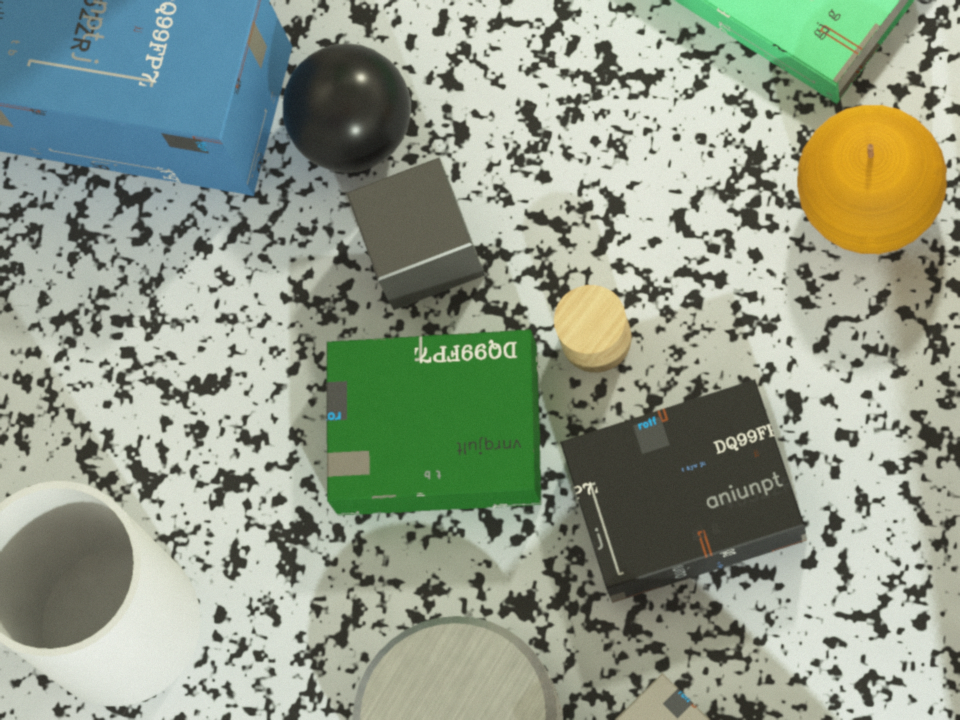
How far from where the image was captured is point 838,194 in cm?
129.2

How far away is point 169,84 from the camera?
132.9 centimetres

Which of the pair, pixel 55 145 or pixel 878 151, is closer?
pixel 878 151

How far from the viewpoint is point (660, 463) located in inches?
50.95

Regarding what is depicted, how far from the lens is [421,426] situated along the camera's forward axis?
1.314m

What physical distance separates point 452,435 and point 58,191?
0.227m

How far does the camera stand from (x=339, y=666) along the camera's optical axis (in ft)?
4.318

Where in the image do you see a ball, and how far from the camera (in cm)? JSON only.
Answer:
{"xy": [346, 107], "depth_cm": 133.2}

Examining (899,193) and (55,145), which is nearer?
(899,193)

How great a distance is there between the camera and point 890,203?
1.288 meters

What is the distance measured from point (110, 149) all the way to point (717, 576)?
0.328m

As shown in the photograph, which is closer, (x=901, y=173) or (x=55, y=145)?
(x=901, y=173)

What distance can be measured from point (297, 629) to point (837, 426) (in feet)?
0.810

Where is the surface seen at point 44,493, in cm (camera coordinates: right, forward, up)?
(-17.6, 124.8, -5.4)

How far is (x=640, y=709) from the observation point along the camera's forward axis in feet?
4.035

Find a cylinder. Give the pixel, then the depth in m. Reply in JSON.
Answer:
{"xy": [592, 328], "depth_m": 1.315}

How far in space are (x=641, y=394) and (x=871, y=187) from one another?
0.446ft

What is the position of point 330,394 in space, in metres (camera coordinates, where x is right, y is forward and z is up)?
(-0.064, 1.324, -0.015)

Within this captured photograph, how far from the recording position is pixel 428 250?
1.319 m
